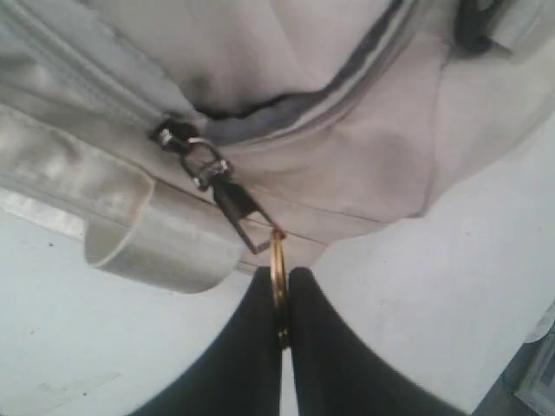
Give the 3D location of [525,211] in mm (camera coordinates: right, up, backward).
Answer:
(211, -18, -365)

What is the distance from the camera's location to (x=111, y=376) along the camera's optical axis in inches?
11.31

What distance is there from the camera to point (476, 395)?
0.398 m

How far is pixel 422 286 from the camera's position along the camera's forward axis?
35.3cm

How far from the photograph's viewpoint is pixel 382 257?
1.102 ft

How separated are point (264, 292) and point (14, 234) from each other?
21.1 cm

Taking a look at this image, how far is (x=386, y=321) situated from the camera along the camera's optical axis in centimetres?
35.1

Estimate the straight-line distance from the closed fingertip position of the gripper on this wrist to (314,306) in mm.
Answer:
28

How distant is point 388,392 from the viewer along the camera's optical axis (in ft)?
0.207

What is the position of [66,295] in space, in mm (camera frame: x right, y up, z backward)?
(-130, -65, -267)

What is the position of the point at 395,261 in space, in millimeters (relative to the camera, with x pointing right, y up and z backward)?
(94, -56, -340)

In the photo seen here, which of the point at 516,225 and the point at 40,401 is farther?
the point at 516,225

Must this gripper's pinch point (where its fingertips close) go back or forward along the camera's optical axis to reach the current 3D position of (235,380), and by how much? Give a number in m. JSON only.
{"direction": "back", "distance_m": 0.052}

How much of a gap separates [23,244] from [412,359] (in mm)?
309

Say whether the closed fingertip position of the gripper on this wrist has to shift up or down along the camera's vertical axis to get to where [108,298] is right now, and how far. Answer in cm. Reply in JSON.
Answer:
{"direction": "down", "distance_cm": 3.5}

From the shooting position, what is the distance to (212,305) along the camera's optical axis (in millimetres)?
296

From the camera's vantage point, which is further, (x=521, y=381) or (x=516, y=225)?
(x=521, y=381)

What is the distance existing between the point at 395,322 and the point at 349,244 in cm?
8.6

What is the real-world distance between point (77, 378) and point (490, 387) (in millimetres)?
337

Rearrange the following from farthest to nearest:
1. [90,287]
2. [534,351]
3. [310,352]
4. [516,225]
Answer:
[534,351], [516,225], [90,287], [310,352]

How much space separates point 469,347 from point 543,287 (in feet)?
0.290

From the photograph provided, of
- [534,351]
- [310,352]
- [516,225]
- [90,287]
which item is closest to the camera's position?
[310,352]

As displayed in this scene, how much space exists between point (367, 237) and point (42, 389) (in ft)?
0.799

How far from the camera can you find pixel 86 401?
287mm

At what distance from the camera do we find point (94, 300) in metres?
0.272

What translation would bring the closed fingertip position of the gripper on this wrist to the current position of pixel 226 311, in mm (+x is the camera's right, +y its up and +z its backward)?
(-36, -51, -180)
